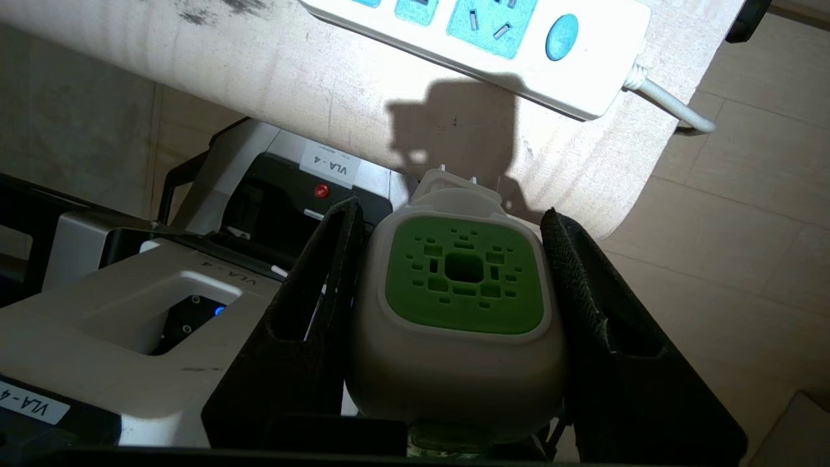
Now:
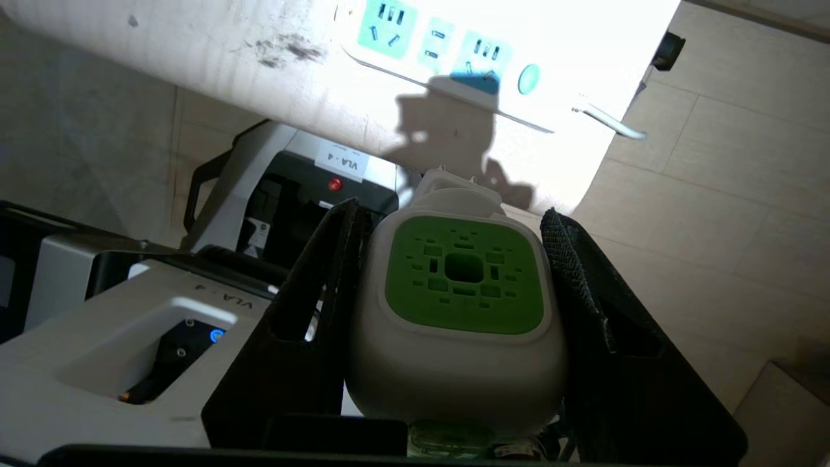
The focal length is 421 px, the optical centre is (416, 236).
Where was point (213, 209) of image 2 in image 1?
[189, 215]
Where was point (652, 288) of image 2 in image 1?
[671, 310]
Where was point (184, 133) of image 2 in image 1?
[164, 133]
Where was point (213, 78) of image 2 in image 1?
[119, 40]
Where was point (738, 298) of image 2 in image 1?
[765, 322]
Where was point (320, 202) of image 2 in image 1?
[305, 210]
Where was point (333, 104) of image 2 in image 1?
[285, 79]
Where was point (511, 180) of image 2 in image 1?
[531, 187]
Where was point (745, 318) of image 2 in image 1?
[773, 344]
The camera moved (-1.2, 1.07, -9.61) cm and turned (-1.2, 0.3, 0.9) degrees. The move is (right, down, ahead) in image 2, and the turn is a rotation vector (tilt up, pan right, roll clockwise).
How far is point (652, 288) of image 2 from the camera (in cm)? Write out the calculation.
Same point in image 1: (671, 310)
Lens distortion: small
Without the rotation = (671, 310) rotated by (1.2, -0.3, -0.9) degrees = (668, 297)
Parallax in x = 668 − 652 = 16 px
Pixels from centre = 668 − 416 = 252 px
Depth = (focal length × move right − pixels from centre × move ahead) / parallax = (421 × (-1.2) − 252 × (-9.61)) / 16 = (-505.2 − (-2421.72)) / 16 = 1916.52 / 16 = 119.8 cm
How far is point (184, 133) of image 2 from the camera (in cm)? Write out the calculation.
Same point in image 1: (164, 133)
Lens distortion: small
Without the rotation = (164, 133) rotated by (1.2, -0.3, -0.9) degrees = (158, 127)
Parallax in x = 158 − 184 = -26 px
Pixels from centre = 158 − 416 = -258 px
Depth = (focal length × move right − pixels from centre × move ahead) / parallax = (421 × (-1.2) − (-258) × (-9.61)) / (-26) = (-505.2 − 2479.38) / (-26) = -2984.58 / (-26) = 114.8 cm
